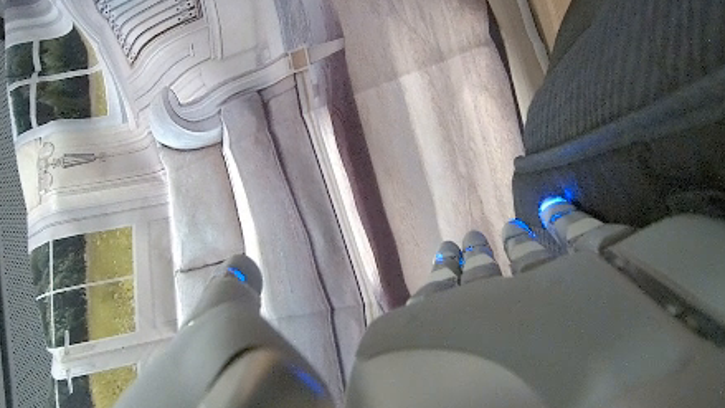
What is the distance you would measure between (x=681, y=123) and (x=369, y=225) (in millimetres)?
357

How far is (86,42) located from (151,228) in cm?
34.7

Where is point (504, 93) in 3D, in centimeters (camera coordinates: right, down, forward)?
(14.7, -10.5, 36.7)

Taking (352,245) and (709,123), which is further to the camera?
(352,245)

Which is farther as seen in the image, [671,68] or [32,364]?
[32,364]

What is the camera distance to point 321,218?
470 mm

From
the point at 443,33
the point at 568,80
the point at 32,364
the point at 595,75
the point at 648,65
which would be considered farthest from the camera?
the point at 32,364

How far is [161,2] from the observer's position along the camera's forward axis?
51.8 centimetres

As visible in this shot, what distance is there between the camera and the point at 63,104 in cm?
66.5

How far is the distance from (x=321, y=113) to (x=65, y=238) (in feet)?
1.582

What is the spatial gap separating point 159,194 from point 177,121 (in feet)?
0.425

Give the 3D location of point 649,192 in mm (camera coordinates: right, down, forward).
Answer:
(96, -4, 119)

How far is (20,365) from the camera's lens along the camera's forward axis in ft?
3.811

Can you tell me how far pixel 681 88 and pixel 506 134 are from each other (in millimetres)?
286

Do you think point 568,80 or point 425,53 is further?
point 425,53

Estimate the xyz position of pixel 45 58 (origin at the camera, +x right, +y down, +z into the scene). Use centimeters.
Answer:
(-58.1, -24.7, 68.8)

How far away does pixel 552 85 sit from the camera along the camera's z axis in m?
0.192

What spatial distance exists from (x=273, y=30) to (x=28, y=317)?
1.289m

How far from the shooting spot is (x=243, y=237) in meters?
0.545

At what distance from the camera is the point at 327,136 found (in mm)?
438

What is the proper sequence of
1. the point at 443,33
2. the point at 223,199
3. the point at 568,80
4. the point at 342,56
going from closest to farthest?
the point at 568,80 → the point at 443,33 → the point at 342,56 → the point at 223,199

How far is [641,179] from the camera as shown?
4.72 inches

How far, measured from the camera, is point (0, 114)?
1257mm
